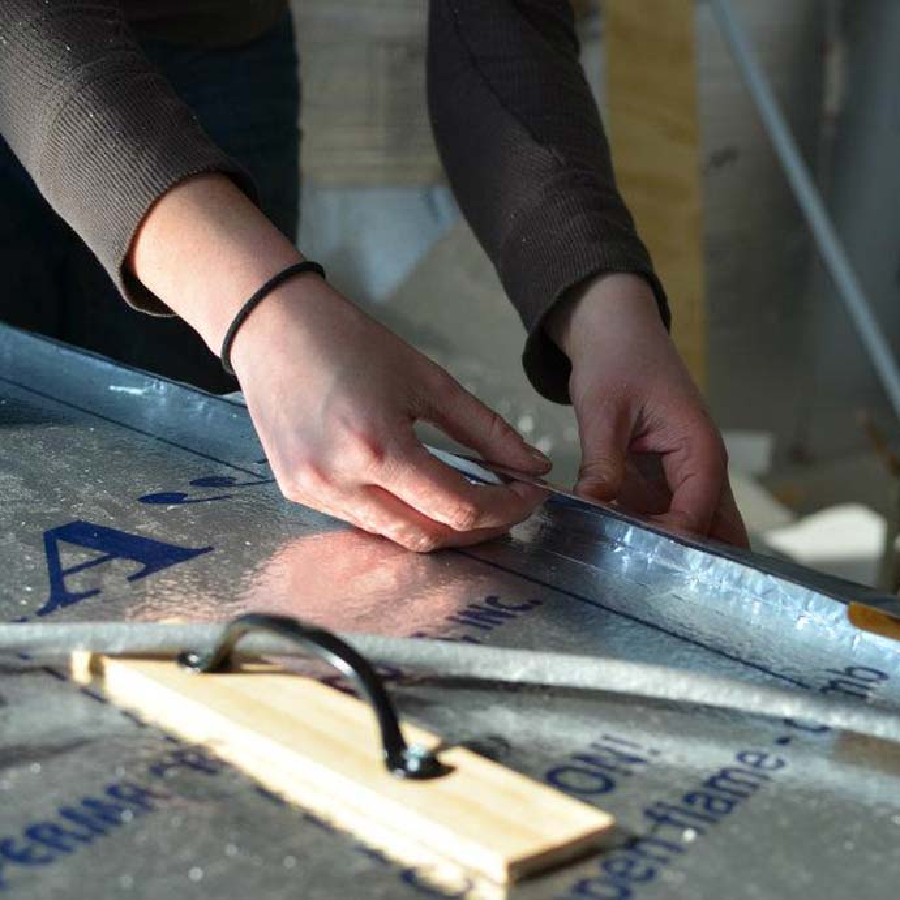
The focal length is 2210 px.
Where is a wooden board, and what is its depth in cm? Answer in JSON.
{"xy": [351, 767], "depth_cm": 80.7}
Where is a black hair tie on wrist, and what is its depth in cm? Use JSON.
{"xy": [257, 300], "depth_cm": 103.5}
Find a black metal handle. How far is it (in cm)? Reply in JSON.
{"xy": [346, 665], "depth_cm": 82.5}
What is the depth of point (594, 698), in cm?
89.4
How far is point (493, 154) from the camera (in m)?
1.314
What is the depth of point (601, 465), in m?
1.139
